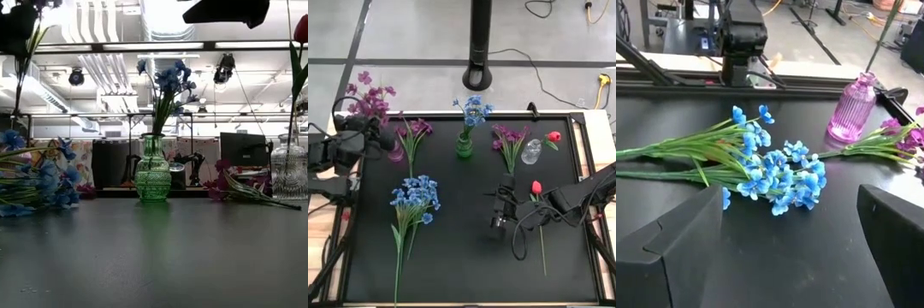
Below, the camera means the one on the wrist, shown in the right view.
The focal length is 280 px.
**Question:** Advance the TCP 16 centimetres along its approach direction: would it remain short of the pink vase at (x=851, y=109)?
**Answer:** Yes

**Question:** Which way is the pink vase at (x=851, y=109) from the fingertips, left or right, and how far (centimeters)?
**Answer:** right 13.0

